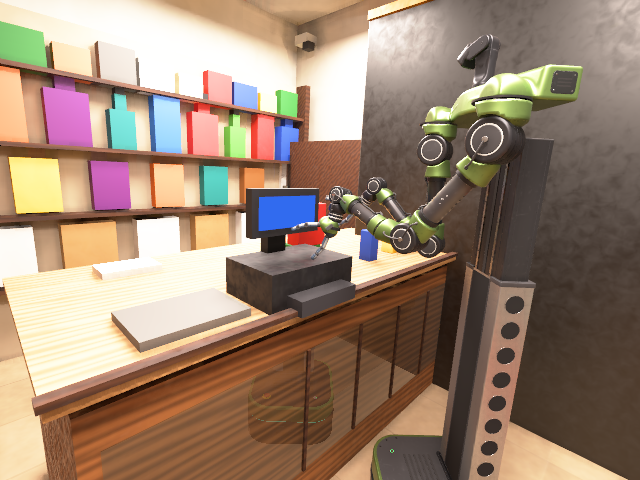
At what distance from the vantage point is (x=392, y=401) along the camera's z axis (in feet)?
6.536

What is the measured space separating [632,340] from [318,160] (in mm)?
2849

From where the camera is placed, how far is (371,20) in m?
2.416

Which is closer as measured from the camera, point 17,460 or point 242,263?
point 242,263

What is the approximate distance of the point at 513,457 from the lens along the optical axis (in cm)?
181.1

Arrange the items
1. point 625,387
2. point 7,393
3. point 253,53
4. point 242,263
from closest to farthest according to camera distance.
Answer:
point 242,263, point 625,387, point 7,393, point 253,53

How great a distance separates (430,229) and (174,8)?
3.446 metres

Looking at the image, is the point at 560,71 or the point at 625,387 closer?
the point at 560,71

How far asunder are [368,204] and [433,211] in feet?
1.682

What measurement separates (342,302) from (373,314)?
407 mm

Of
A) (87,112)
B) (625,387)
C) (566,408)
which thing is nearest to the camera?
(625,387)

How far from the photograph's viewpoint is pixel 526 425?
6.607 feet

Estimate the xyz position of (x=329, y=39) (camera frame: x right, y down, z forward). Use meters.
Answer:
(0.110, -2.319, 3.818)

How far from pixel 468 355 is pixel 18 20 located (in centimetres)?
333.0

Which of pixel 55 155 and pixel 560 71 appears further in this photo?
pixel 55 155

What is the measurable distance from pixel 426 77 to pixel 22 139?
2738mm

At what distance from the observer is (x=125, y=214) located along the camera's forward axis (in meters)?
2.724

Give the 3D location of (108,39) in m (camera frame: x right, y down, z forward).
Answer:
(-1.639, -1.554, 2.559)

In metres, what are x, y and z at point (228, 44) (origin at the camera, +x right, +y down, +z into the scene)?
(-0.981, -2.096, 3.540)

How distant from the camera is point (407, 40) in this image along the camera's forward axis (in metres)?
2.252

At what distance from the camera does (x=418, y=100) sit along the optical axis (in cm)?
224.7

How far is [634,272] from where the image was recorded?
1.599 metres

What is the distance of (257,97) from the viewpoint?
11.405ft
